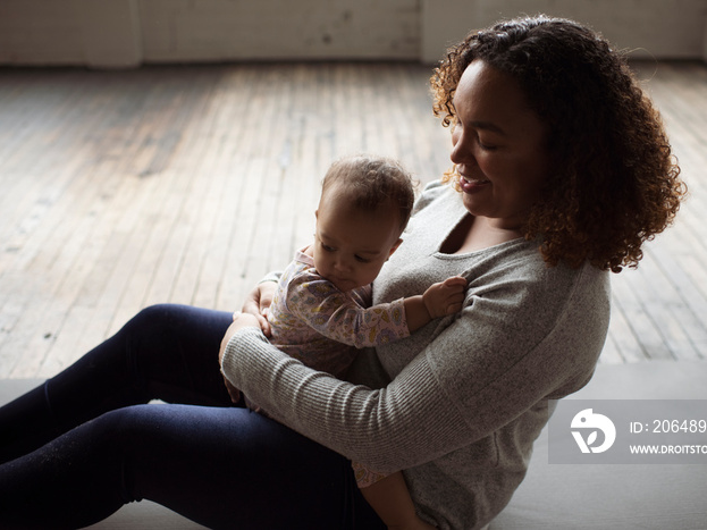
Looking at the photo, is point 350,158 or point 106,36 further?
point 106,36

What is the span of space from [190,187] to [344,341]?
273 centimetres

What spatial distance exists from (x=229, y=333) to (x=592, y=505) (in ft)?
3.34

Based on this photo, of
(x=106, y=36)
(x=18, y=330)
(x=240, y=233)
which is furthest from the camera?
(x=106, y=36)

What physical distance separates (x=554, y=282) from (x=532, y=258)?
0.07 m

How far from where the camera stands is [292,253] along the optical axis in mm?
3278

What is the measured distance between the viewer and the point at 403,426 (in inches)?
48.7

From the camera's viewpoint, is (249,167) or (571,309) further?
(249,167)

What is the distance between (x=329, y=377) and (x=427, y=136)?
11.3 feet

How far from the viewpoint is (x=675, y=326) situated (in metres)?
2.71

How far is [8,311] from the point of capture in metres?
2.81

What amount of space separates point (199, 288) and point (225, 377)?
4.87ft

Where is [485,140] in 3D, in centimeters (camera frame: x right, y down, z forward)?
(23, -22, 129)

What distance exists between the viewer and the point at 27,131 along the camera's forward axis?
15.5ft

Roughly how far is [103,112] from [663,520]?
172 inches

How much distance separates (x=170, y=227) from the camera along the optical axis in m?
3.50

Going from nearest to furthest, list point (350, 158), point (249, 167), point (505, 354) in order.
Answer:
point (505, 354) → point (350, 158) → point (249, 167)

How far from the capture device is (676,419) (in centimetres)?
215

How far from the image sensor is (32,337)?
265cm

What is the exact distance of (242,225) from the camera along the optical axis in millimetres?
3523

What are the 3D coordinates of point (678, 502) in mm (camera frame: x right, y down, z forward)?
(814, 595, 1847)

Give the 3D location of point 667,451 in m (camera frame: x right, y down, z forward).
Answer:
(0.87, 0.51, 2.03)
